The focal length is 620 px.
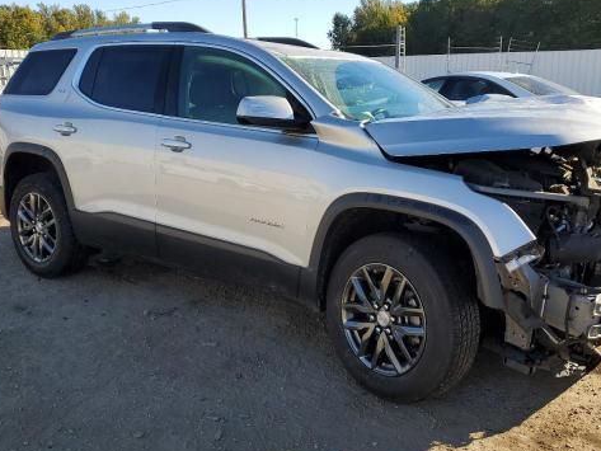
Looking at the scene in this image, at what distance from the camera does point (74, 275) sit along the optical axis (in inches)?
210

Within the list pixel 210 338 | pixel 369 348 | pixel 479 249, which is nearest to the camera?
pixel 479 249

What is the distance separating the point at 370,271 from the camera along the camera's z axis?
11.0 ft

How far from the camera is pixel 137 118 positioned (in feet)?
14.4

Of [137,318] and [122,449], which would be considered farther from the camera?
[137,318]

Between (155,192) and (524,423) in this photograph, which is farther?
(155,192)

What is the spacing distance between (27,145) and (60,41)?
0.95 m

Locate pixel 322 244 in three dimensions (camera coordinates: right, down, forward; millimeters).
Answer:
(123, 108, 3499)

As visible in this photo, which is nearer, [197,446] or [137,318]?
[197,446]

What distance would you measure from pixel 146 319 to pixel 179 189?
102 cm

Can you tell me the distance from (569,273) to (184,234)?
2401mm

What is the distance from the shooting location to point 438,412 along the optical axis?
330cm

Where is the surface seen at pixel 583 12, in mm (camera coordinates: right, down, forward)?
(24200, -18226, 52633)

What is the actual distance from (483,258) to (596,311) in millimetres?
569

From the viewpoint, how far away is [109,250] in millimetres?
4839

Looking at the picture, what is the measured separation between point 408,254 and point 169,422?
1.50m

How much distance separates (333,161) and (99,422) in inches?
72.5

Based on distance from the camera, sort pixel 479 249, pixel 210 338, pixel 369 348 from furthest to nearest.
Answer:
pixel 210 338 > pixel 369 348 > pixel 479 249

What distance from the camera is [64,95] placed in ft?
16.3

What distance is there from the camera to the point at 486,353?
399cm

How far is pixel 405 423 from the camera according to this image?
3.19 metres

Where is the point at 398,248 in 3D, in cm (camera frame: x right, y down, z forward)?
(51, 12, 321)

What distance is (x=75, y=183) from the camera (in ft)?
15.9
